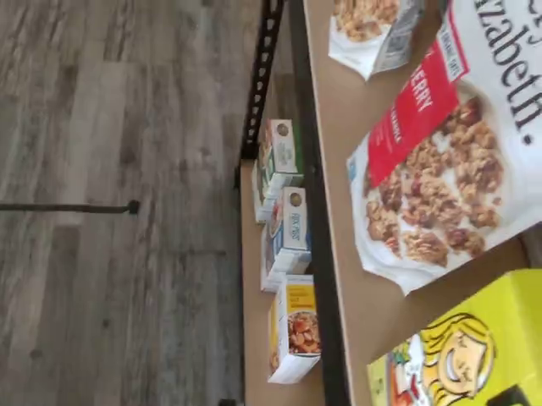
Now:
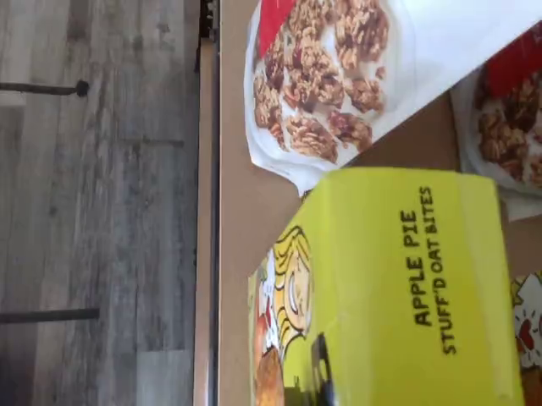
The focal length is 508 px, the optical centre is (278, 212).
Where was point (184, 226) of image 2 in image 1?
[229, 333]
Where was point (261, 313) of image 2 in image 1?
[402, 390]
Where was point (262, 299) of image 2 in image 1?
[402, 379]
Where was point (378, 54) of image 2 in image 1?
[495, 188]
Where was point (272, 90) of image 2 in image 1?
[389, 211]
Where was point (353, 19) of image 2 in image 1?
[471, 164]
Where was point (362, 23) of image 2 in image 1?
[479, 167]
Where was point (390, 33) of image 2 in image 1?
[505, 174]
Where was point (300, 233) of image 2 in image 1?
[467, 318]
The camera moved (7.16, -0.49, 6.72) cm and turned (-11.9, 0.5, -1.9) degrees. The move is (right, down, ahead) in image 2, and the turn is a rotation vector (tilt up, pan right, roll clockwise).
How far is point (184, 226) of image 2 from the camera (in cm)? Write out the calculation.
Same point in image 1: (229, 333)
Lens distortion: small
Without the rotation = (229, 333) rotated by (11.9, -0.5, 1.9) degrees = (224, 224)
Parallax in x = 224 - 184 = 40 px
Pixels from centre = 224 - 278 = -54 px
Depth = (focal length * move right - pixels from centre * move ahead) / parallax = (508 * 7.16 - (-54) * 6.72) / 40 = (3637.28 - (-362.88)) / 40 = 4000.16 / 40 = 100.0 cm
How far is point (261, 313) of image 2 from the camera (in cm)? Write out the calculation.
Same point in image 1: (402, 390)
Lens distortion: small
Without the rotation = (402, 390) rotated by (11.9, -0.5, 1.9) degrees = (387, 282)
Parallax in x = 387 - 261 = 126 px
Pixels from centre = 387 - 278 = 109 px
Depth = (focal length * move right - pixels from centre * move ahead) / parallax = (508 * 7.16 - 109 * 6.72) / 126 = (3637.28 - 732.48) / 126 = 2904.8 / 126 = 23.1 cm
